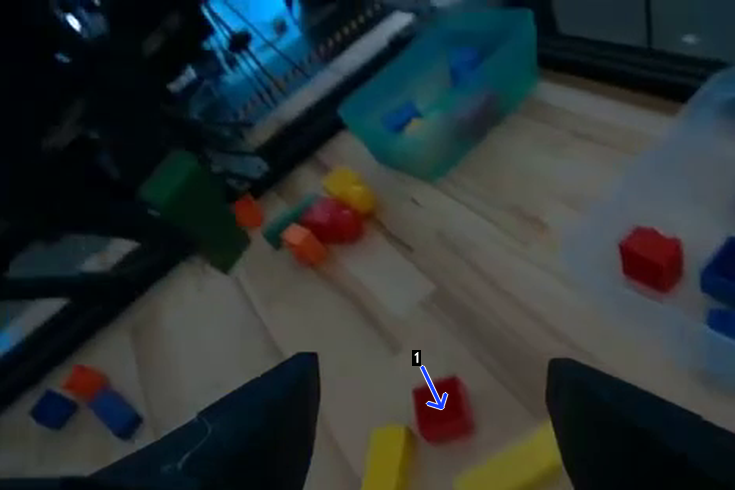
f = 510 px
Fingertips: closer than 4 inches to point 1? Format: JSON {"estimate": false}
